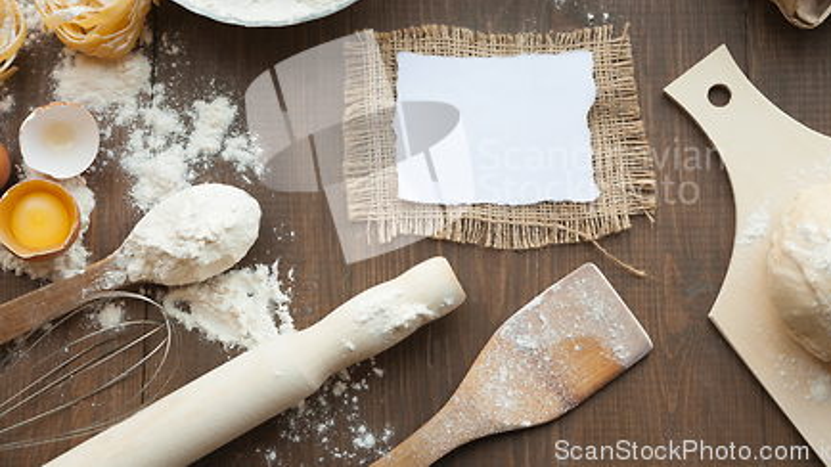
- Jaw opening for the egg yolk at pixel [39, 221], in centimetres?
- 3.2 centimetres.
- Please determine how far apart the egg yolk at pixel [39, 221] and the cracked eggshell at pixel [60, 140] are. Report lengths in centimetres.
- 4.5 centimetres.
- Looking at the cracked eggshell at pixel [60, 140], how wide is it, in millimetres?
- 43 millimetres.
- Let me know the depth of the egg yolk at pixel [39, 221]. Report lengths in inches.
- 16.5 inches.
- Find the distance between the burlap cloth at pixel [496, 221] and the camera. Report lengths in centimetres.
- 43.4 centimetres.
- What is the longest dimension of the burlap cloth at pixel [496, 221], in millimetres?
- 172 millimetres.
